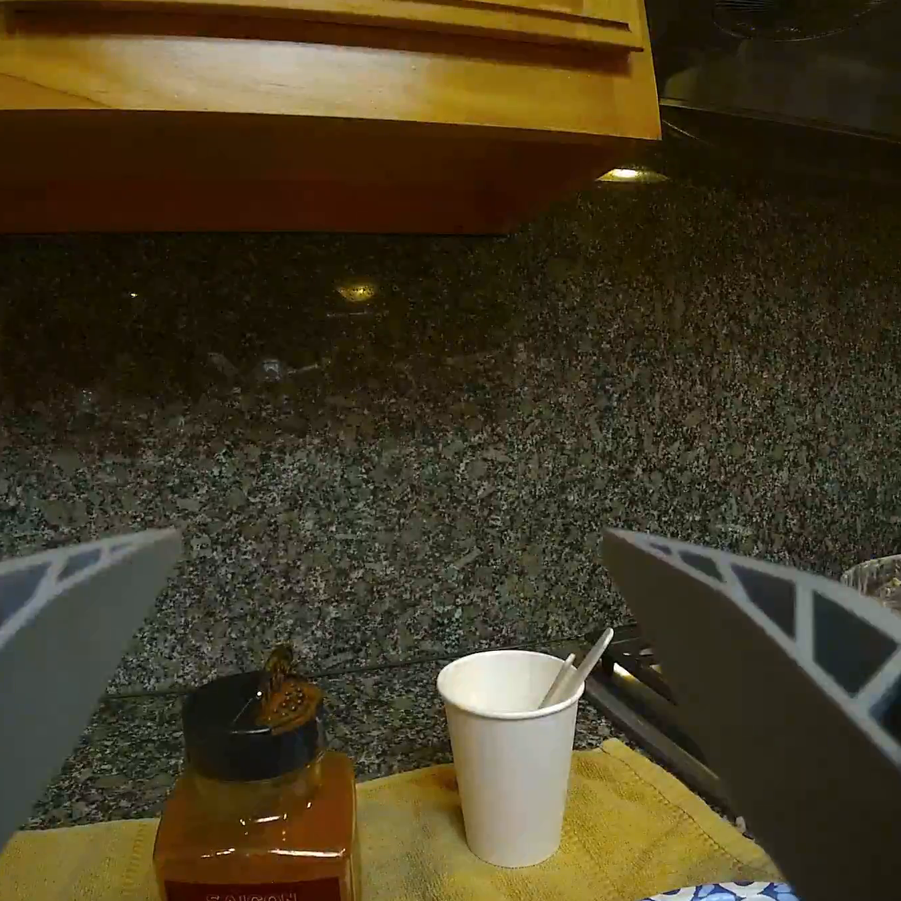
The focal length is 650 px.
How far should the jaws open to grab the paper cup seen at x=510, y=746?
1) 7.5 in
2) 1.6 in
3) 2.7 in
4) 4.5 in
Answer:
3) 2.7 in
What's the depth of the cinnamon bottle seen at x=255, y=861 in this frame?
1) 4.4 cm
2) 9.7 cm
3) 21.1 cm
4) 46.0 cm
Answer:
3) 21.1 cm
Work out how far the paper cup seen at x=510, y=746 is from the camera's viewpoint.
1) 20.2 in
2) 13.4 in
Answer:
2) 13.4 in
